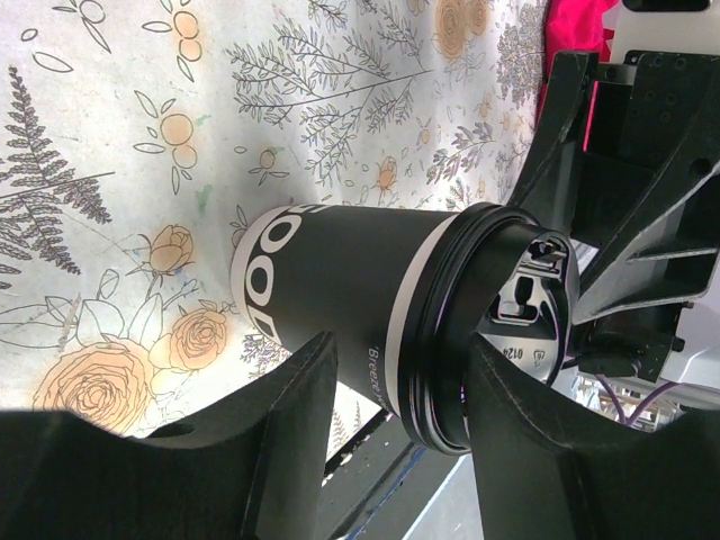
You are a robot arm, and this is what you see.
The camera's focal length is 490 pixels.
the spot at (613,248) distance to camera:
19 centimetres
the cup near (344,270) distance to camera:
16 centimetres
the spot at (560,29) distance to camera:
44 centimetres
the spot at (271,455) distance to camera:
7 centimetres
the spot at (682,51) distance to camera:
21 centimetres
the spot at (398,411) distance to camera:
15 centimetres
